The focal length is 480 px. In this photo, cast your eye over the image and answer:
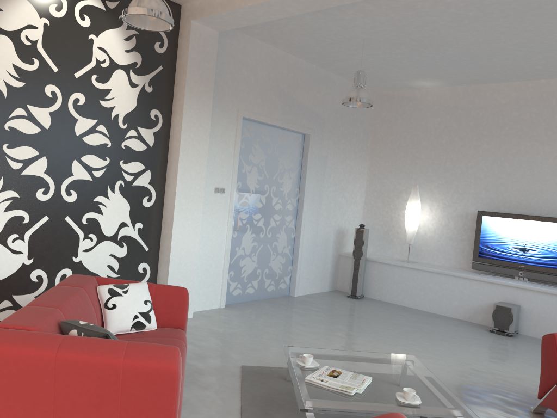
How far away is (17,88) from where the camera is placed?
13.6 feet

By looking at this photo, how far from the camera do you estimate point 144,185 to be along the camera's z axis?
204 inches

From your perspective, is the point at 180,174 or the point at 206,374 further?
the point at 180,174

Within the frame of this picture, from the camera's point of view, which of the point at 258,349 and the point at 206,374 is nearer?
the point at 206,374

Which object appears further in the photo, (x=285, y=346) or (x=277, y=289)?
(x=277, y=289)

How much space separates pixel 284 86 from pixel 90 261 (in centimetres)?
355

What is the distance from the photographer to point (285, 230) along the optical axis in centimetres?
719

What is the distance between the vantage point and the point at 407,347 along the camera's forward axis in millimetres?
5236

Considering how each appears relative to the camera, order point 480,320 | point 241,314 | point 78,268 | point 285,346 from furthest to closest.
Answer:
1. point 480,320
2. point 241,314
3. point 78,268
4. point 285,346

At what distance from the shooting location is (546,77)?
6.72 metres

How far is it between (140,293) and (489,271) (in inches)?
207

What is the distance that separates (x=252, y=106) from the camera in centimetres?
632

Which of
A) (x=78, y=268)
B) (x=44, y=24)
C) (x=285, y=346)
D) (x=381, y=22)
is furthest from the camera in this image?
(x=381, y=22)

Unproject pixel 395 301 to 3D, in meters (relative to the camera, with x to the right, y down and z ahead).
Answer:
(1.82, 1.44, 7.53)

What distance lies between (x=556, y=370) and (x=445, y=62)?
434 cm

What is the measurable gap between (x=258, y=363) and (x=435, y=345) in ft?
7.41

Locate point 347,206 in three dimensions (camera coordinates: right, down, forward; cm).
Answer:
(119, -4, 826)

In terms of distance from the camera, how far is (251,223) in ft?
21.7

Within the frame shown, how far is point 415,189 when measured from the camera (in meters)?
7.66

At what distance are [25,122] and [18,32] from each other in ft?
2.48

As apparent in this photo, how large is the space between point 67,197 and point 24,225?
0.45 metres

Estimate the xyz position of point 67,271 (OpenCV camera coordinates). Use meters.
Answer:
(-2.03, 0.60, 4.63)

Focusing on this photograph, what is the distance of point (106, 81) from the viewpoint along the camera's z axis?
476 cm
